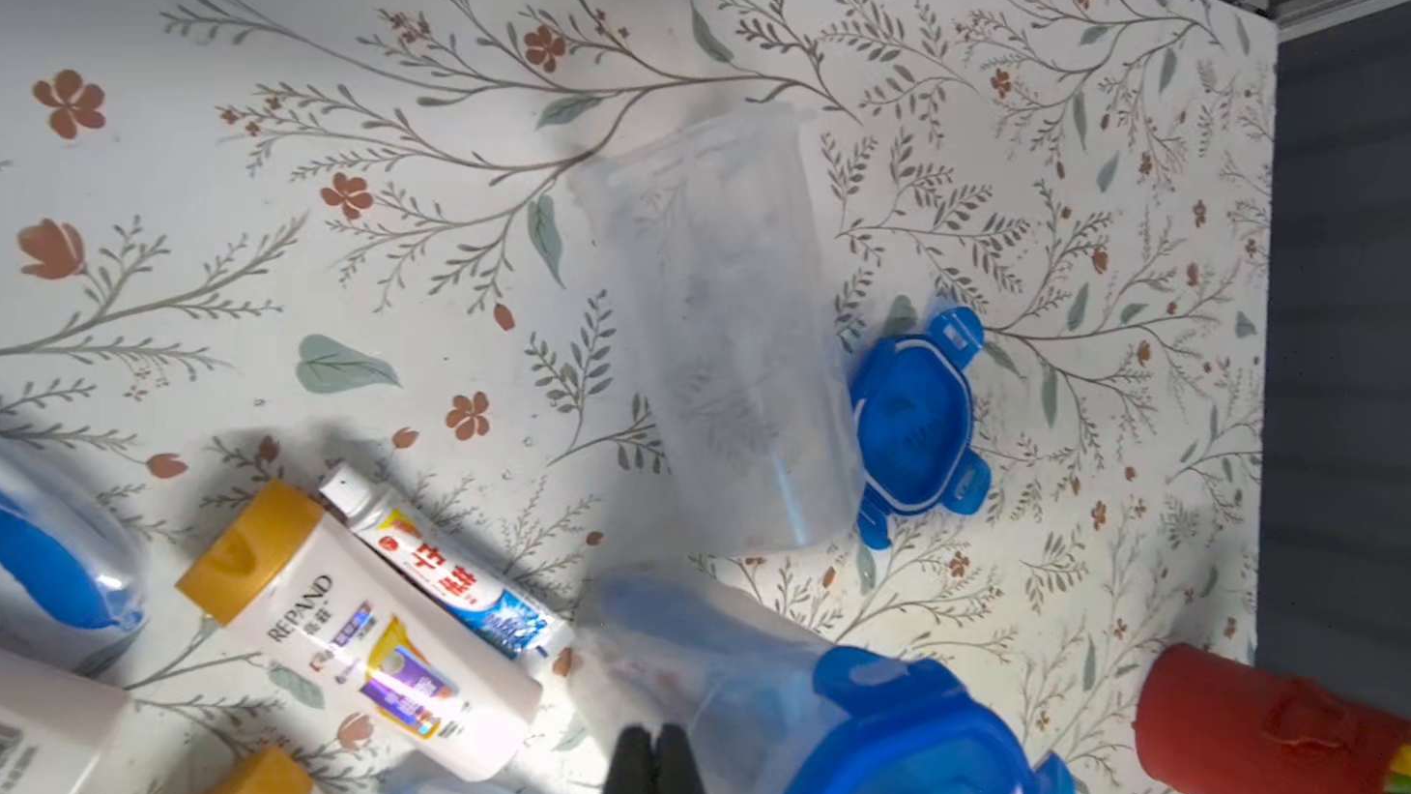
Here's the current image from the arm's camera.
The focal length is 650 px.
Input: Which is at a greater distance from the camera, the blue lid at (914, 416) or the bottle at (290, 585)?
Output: The blue lid
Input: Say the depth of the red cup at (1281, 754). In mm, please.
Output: 376 mm
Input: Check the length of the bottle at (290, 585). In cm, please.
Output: 11.7 cm
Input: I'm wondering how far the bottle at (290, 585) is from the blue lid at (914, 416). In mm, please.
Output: 287 mm
